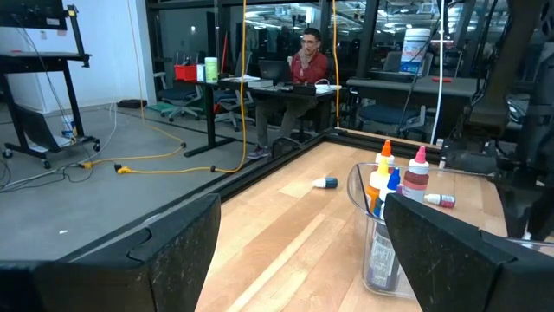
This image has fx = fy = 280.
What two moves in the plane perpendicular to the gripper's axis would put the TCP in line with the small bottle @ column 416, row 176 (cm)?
right 19.7 / down 11.4

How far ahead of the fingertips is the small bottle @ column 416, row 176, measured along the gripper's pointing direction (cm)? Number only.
29.2

